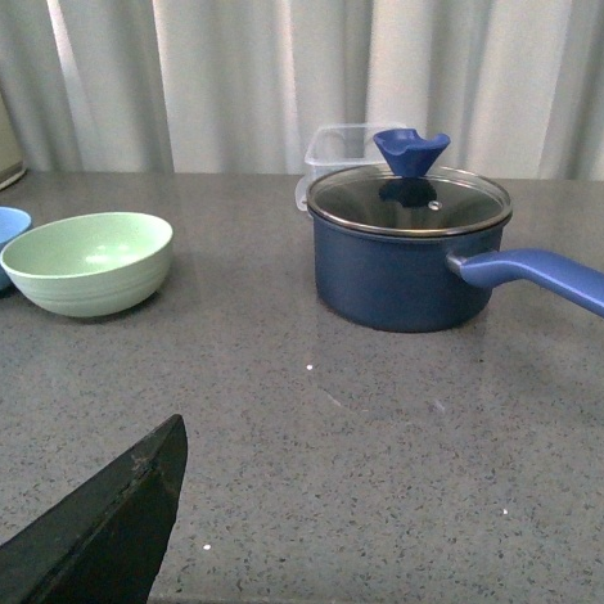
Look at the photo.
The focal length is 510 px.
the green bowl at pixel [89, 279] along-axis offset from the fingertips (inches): 11
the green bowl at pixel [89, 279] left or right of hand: left
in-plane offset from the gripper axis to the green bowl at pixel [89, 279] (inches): 8 left, 4 down
